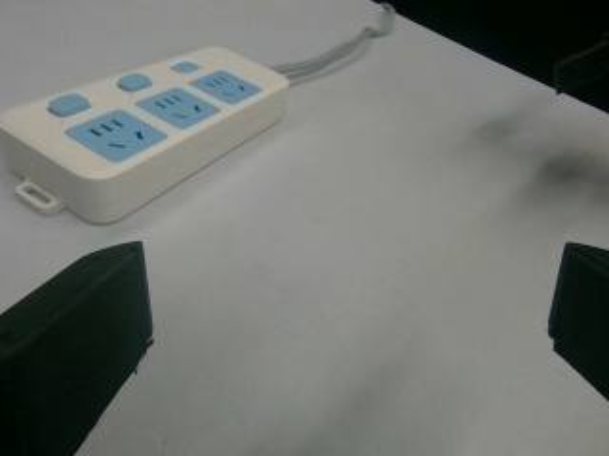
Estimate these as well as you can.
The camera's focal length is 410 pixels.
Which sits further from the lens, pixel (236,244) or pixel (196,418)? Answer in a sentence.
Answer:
That would be pixel (236,244).
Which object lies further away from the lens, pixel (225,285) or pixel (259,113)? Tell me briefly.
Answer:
Pixel (259,113), by depth.
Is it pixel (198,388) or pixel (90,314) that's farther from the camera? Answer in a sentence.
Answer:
That would be pixel (198,388).
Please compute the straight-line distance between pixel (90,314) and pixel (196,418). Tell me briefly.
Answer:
About 95 millimetres, straight-line.
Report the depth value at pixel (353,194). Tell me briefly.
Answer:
262 millimetres from the camera.
